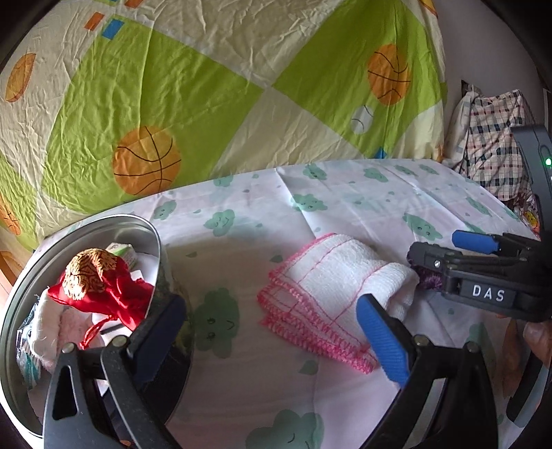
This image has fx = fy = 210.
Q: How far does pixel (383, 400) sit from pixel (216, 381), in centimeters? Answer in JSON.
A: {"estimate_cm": 11.8}
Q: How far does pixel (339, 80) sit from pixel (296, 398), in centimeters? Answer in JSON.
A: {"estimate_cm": 49.0}
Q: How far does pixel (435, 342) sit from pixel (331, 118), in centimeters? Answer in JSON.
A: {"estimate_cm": 42.3}
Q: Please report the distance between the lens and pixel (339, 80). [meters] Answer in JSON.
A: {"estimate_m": 0.324}
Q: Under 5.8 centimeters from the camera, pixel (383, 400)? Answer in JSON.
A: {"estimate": false}
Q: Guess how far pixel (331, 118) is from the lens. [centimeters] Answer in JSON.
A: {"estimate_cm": 37.8}
